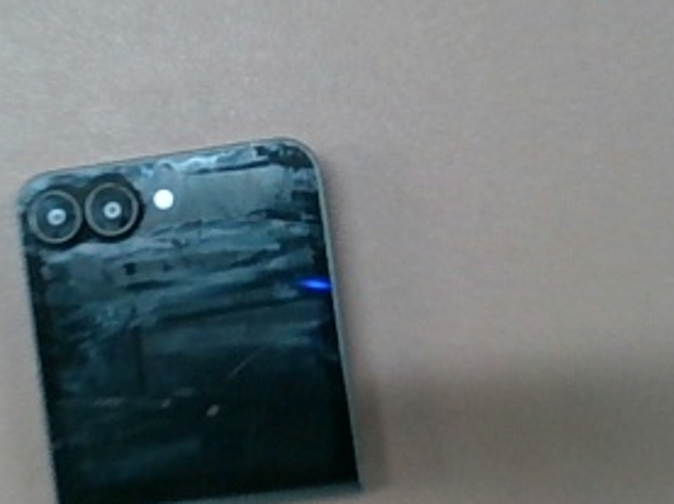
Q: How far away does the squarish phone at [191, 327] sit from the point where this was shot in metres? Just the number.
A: 0.221
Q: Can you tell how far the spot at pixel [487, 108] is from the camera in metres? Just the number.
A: 0.230
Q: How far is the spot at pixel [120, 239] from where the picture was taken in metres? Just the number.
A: 0.220
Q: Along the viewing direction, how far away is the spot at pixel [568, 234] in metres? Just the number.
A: 0.230
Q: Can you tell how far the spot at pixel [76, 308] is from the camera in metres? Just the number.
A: 0.220
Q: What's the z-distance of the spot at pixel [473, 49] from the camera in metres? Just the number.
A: 0.230
